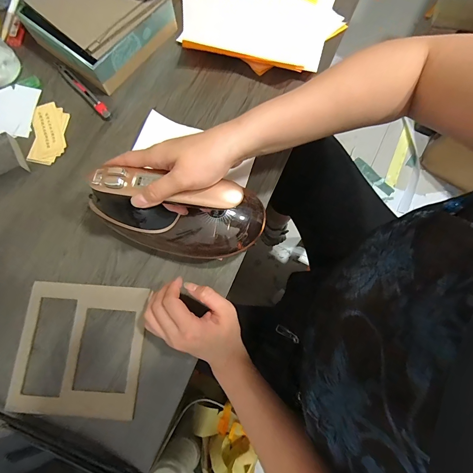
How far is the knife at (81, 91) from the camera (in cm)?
48.8
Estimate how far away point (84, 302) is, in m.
0.391
